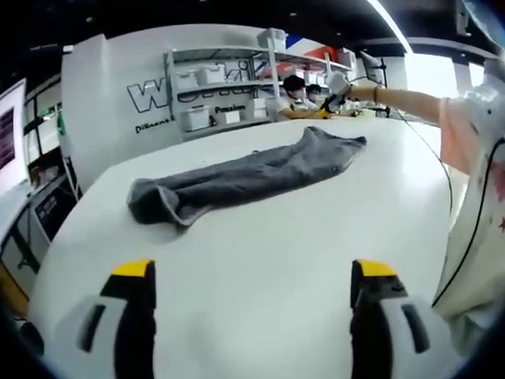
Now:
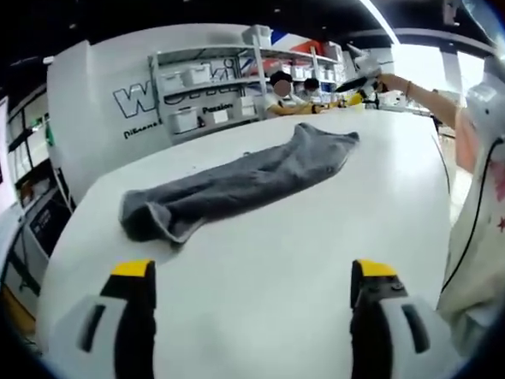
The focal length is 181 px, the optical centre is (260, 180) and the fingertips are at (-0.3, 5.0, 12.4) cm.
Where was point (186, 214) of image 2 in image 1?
[193, 199]
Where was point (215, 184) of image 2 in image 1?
[223, 175]
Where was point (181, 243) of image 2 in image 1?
[186, 226]
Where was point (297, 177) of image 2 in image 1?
[303, 174]
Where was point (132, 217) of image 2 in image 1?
[141, 200]
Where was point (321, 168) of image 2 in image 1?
[326, 168]
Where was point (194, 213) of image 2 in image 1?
[202, 199]
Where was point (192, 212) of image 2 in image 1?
[199, 198]
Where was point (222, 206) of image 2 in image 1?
[229, 195]
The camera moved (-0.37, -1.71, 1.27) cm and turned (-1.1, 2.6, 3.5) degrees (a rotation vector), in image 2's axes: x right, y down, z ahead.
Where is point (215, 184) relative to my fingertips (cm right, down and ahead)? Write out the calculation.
In image 1: (223, 175)
Lens distortion: small
Without the rotation = (223, 175) rotated by (1.1, -2.6, -3.5) degrees = (214, 174)
Parallax in y = 174 - 184 = -10 px
Pixels from centre = 174 - 180 = -6 px
Depth = (focal length · move down - pixels from centre · move ahead) / parallax = (181 · (-1.71) - (-6) · 1.27) / (-10) = (-309.51 - (-7.62)) / (-10) = -301.89 / (-10) = 30.2 cm
Right of the camera ≈ -7.7 cm
Down from the camera ≈ 0.6 cm
Offset = (right, down, depth) - fingertips = (-7.7, 0.6, 30.2) - (-0.3, 5.0, 12.4) = (-7.4, -4.4, 17.8) cm
Would the fingertips close on that exact spot? no
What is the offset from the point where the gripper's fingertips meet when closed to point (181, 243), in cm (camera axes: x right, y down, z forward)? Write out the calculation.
In image 1: (186, 226)
Lens distortion: too large to triangulate
Depth ≈ 22.6 cm
Right of the camera ≈ -11.1 cm
Down from the camera ≈ 8.8 cm
Offset = (right, down, depth) - fingertips = (-11.1, 8.8, 22.6) - (-0.3, 5.0, 12.4) = (-10.8, 3.8, 10.2) cm
Would the fingertips close on that exact spot? no
